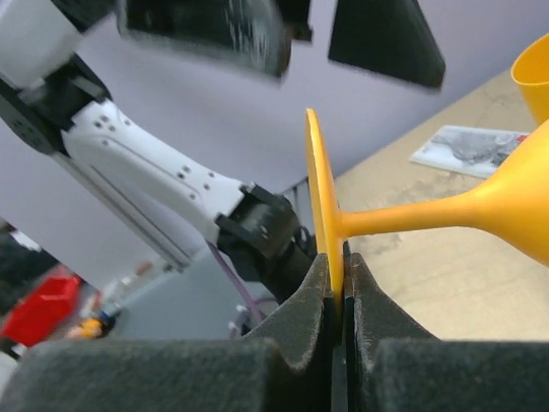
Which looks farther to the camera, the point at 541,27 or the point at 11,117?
the point at 541,27

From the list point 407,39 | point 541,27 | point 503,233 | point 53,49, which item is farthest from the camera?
point 541,27

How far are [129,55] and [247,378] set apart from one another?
0.742m

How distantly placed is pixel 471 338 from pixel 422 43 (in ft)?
0.926

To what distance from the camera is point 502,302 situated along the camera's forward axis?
1.200 feet

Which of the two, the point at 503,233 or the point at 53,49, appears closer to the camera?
the point at 503,233

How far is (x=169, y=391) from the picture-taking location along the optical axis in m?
0.033

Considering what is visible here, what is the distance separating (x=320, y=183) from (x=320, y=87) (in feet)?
2.021

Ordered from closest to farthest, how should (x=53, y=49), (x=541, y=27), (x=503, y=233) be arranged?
(x=503, y=233) < (x=53, y=49) < (x=541, y=27)

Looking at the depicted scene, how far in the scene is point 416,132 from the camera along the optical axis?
693 millimetres

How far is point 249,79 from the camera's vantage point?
71.8cm

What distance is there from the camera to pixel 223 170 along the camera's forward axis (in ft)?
2.629

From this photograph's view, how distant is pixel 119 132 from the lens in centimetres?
50.5

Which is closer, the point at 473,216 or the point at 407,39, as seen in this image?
the point at 473,216

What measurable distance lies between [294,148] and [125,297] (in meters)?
0.480

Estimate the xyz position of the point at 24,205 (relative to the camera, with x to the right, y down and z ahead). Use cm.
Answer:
(-47.8, 0.0, 93.5)

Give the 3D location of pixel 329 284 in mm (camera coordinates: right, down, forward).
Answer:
(14, 20, 111)

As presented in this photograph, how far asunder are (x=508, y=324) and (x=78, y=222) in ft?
2.763

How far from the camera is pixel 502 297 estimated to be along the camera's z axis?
369 millimetres

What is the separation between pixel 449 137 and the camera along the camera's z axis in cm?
61.0

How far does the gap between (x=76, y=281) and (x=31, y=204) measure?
36.9 centimetres

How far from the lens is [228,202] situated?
49.1 cm

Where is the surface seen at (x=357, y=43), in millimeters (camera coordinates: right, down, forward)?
(40, -79, 211)
